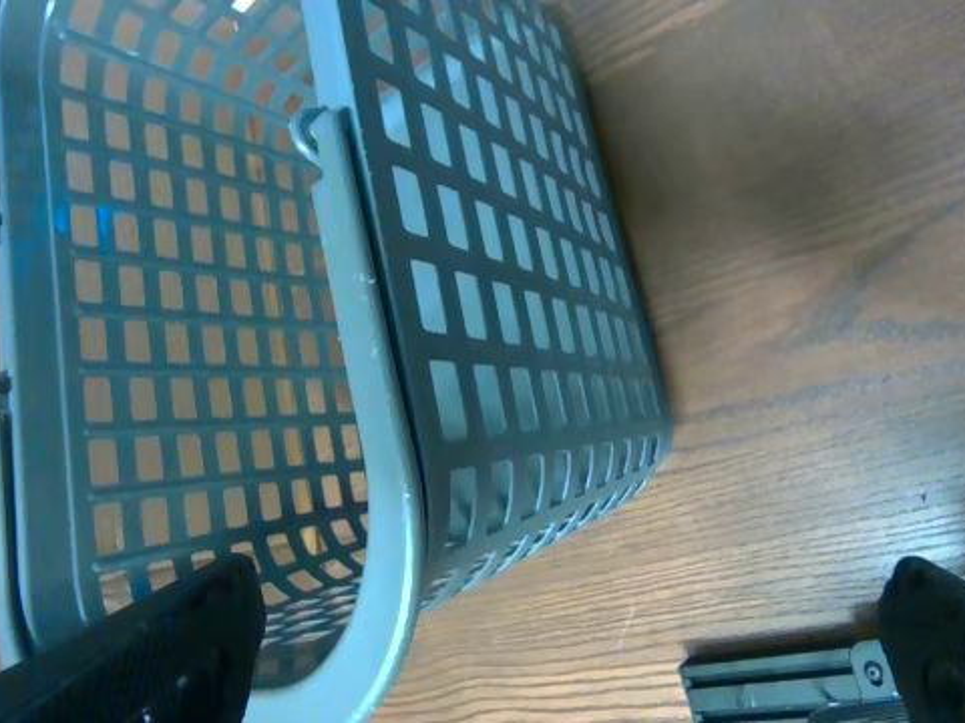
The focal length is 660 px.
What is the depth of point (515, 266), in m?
0.268
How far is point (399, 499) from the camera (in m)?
0.161
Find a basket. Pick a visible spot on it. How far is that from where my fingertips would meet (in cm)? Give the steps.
Where the fingertips would meet: pixel (558, 593), depth ~ 9.5 cm
Basket: pixel (447, 338), depth ~ 20.0 cm
Forward = object depth - fingertip depth = 20.0 - 9.5 = 10.5 cm
Right of the fingertips ~ -3.5 cm
Down from the fingertips ~ -4.1 cm
Distance = sqrt(forward**2 + right**2 + down**2) = sqrt(10.5**2 + (-3.5)**2 + (-4.1)**2) = 11.8 cm
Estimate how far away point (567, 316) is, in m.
0.299
